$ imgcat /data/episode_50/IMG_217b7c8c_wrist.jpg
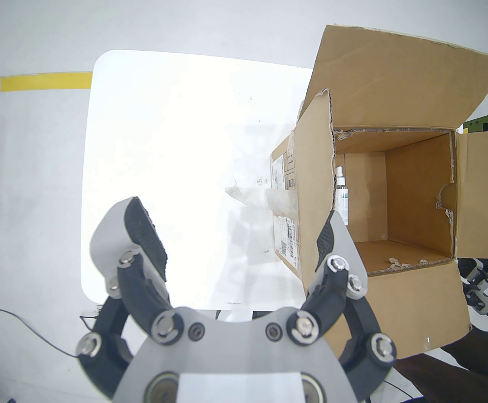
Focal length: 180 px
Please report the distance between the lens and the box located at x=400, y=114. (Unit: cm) 25.6 centimetres
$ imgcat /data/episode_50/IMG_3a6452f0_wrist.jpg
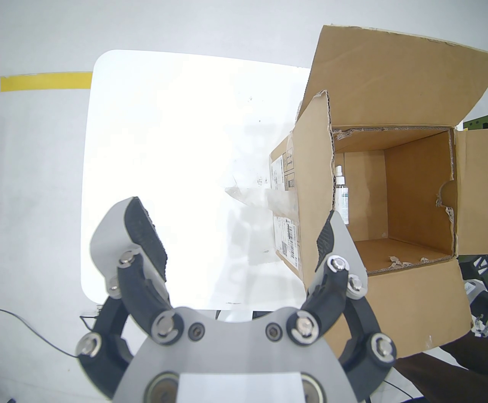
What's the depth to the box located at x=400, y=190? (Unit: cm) 40.8 centimetres
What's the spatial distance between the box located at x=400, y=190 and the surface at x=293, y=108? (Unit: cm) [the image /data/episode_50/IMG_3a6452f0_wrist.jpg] 31.6 centimetres
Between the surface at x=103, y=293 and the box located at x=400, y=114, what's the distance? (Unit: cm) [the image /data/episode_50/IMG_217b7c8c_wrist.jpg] 67.5 centimetres
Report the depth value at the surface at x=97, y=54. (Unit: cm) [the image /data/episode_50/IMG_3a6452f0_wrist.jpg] 95.0 centimetres
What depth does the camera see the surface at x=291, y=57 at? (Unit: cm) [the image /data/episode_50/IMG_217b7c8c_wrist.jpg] 102.7 centimetres
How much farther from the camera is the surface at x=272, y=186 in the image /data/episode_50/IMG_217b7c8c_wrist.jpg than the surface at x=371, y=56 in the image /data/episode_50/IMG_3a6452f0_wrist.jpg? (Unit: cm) 22.3 centimetres
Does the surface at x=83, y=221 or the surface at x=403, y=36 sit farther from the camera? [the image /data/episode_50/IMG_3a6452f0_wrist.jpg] the surface at x=83, y=221
